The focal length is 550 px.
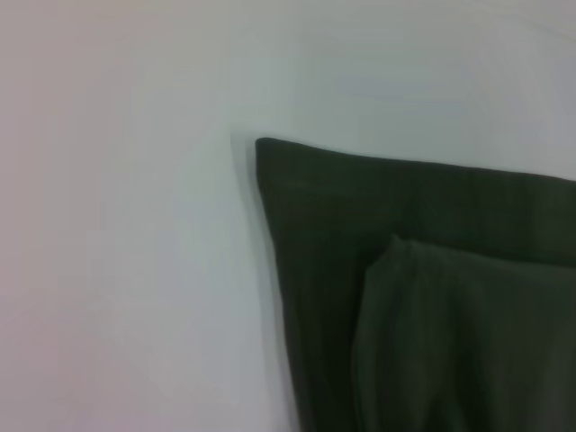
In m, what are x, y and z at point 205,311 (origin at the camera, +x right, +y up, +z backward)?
(-0.028, -0.033, -0.198)

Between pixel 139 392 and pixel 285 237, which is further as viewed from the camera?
pixel 285 237

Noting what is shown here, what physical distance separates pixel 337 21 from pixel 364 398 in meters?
0.178

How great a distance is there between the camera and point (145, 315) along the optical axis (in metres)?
0.190

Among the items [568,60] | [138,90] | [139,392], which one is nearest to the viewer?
[139,392]

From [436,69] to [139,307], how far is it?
0.645 feet

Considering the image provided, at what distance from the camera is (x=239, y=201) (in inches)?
8.62

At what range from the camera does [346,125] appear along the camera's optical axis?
0.828 ft

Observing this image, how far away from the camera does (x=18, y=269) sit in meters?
0.180

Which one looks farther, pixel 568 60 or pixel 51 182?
pixel 568 60

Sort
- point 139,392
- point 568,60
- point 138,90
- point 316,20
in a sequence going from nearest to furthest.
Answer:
point 139,392 → point 138,90 → point 316,20 → point 568,60

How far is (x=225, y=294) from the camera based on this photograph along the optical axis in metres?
0.203

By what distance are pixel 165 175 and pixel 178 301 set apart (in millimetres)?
49

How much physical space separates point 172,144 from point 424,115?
0.428 feet

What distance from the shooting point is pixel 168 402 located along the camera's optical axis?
0.600ft

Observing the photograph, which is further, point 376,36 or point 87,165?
point 376,36

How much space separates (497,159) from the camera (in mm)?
283

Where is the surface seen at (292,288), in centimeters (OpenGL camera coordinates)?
(0.4, -2.7, -21.3)

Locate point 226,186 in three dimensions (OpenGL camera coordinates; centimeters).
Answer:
(-2.2, 1.3, -21.9)

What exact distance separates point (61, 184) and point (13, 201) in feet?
0.053

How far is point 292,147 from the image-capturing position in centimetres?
23.5

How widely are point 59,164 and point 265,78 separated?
0.095 meters

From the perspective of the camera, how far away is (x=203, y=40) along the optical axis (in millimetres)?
236
